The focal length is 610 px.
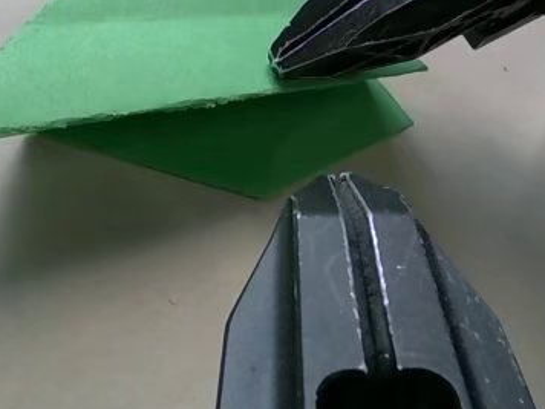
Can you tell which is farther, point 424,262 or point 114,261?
point 114,261

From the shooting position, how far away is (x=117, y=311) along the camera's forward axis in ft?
0.44

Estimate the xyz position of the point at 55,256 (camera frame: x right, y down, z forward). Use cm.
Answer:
(-4.8, 1.1, 13.6)

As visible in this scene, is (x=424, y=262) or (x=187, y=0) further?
(x=187, y=0)

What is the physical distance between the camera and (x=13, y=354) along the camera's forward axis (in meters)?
0.12

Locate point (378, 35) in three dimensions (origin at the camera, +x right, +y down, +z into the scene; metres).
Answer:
(0.027, -0.044, 0.152)

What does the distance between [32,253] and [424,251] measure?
0.307 feet

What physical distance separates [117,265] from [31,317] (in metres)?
0.02

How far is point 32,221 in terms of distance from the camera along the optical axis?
0.14m

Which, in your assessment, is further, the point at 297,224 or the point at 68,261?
the point at 68,261

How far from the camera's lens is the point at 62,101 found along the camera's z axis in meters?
0.14

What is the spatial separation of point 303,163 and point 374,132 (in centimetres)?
3.4

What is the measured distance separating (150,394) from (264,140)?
0.08 metres

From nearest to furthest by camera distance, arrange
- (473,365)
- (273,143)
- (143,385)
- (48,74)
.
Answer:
1. (473,365)
2. (143,385)
3. (48,74)
4. (273,143)

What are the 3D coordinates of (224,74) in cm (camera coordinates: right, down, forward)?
(-1.3, -3.4, 15.6)

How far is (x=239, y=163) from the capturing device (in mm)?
166

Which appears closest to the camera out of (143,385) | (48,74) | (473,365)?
(473,365)

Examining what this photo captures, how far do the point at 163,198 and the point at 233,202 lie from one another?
1.9cm

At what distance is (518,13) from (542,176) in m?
0.07

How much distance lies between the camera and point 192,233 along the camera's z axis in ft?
0.50

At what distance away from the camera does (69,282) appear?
0.13 m

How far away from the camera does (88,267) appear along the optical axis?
0.14 m

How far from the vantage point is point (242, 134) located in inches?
6.74
